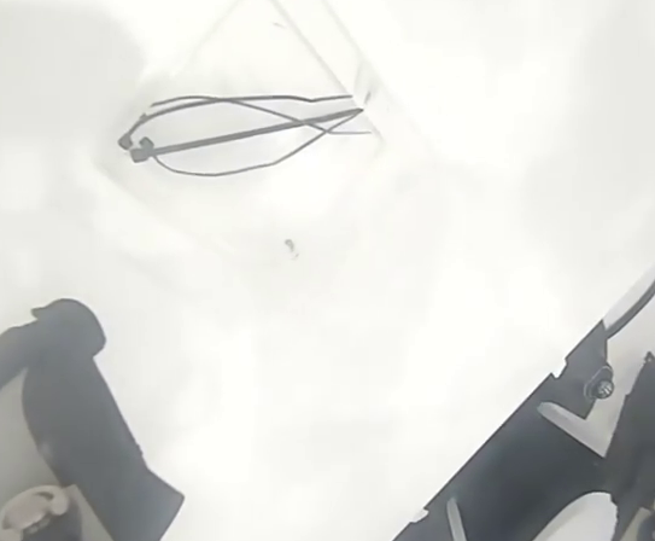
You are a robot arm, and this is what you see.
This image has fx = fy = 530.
Taking depth into account, what's the distance between pixel 76,105 and pixel 24,150? I need it in cm.
=> approximately 2.5cm
i need the depth for pixel 24,150
I need it in cm.
=> approximately 21.7cm
What is the depth value of pixel 76,105? I need it in cm.
=> approximately 21.8cm
What's the range from the camera to pixel 415,161? I need it in cm.
=> approximately 27.0cm
the depth at pixel 527,355? I need it in cm.
=> approximately 34.2cm
From where this photo was taken, how far away is pixel 339,169? I need it in cm.
=> approximately 25.8cm
